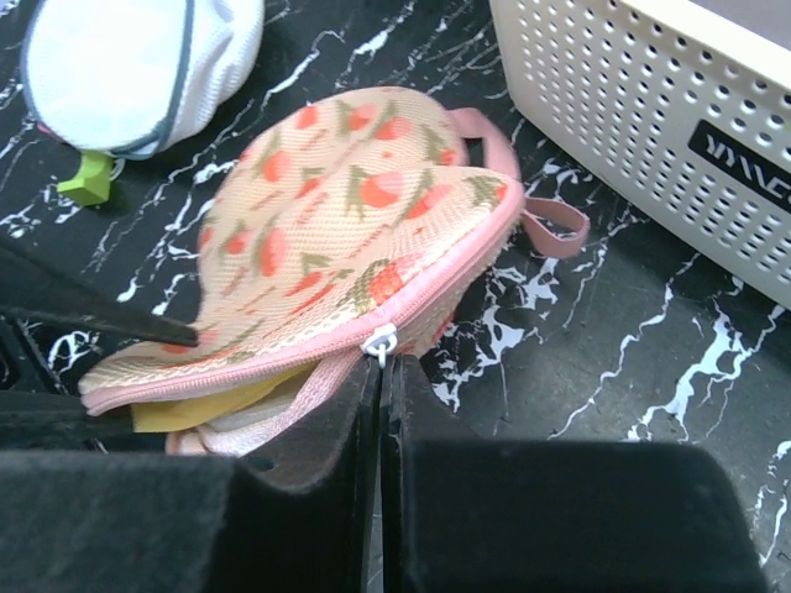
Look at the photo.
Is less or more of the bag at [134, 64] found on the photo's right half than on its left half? Less.
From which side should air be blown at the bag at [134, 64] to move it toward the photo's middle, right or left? Left.
